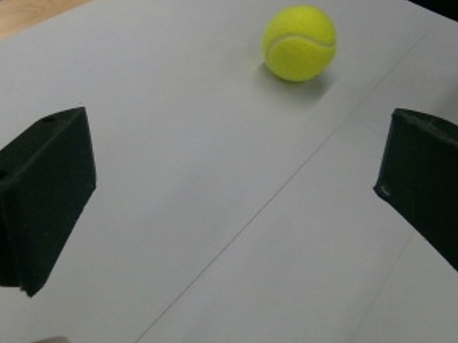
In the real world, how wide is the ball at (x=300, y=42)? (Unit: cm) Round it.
6 centimeters.

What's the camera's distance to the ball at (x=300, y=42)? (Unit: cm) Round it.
29 centimeters.

